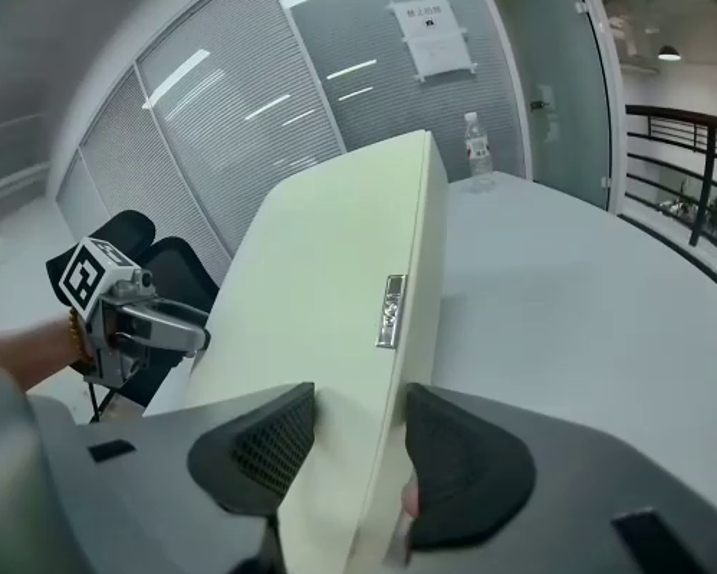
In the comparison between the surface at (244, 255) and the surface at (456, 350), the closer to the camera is the surface at (244, 255).
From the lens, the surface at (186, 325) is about 187 mm away.
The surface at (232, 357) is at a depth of 147 mm.
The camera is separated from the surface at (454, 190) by 654 mm.
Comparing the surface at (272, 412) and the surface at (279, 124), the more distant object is the surface at (279, 124).
